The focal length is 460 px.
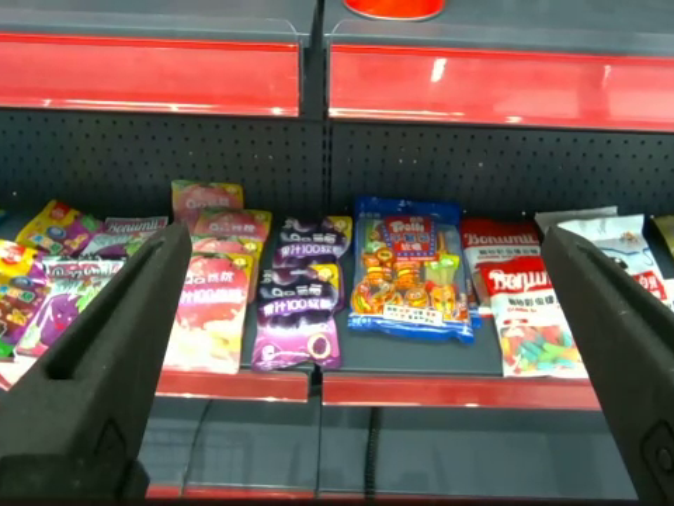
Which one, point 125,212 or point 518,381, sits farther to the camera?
point 125,212

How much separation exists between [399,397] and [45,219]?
594 mm

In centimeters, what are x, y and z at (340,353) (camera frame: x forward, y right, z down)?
(56.7, 0.3, 12.4)

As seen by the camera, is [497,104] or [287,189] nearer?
[497,104]

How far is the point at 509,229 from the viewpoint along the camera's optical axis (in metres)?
0.71

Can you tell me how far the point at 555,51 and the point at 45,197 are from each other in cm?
76.2

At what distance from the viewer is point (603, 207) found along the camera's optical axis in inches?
29.06

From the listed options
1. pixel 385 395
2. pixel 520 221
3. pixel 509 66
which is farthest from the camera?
pixel 520 221

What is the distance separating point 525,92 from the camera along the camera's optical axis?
27.5 cm

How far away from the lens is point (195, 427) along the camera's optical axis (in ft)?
2.63

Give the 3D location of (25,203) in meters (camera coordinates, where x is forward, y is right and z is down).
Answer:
(0.748, -0.509, -0.081)

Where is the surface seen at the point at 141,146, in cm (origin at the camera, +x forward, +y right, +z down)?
(68.0, -29.0, -15.6)

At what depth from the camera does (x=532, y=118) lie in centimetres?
28.0

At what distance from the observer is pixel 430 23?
0.28 metres

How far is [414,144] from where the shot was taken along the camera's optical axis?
0.67 meters

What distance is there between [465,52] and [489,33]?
2.5cm

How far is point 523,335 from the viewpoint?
1.911ft

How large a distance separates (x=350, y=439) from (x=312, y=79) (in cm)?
69.0

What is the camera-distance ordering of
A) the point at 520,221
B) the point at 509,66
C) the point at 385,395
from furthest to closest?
the point at 520,221 → the point at 385,395 → the point at 509,66

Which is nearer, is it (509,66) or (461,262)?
(509,66)

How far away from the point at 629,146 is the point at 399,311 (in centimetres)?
42.6

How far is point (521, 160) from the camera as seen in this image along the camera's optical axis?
68.8 cm

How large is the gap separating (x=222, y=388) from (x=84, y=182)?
1.353 feet
